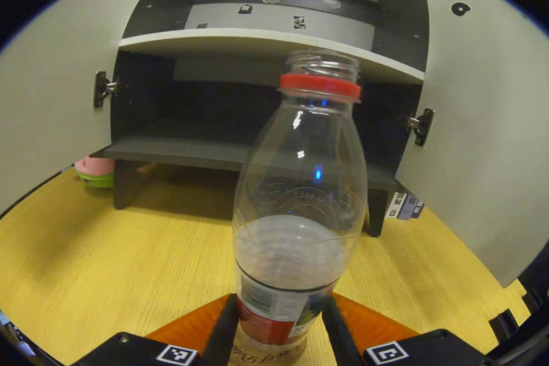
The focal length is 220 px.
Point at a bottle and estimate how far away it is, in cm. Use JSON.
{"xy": [299, 203], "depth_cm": 7.5}
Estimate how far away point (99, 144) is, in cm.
22.4
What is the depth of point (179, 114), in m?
0.459
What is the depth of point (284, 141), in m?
0.075
